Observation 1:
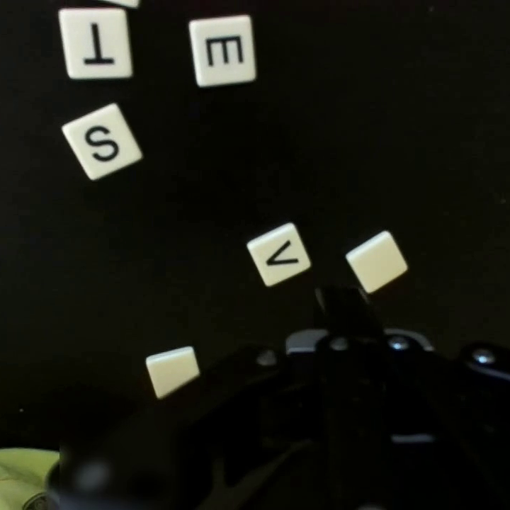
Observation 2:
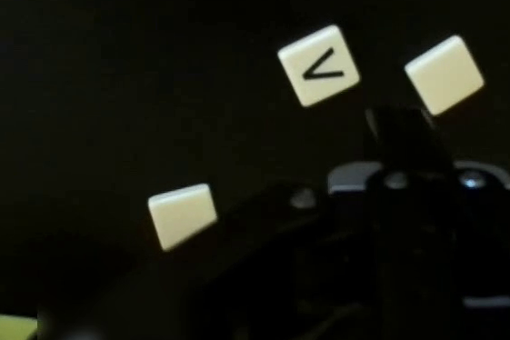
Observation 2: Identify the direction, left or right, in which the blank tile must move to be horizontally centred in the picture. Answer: left
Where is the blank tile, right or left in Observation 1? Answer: right
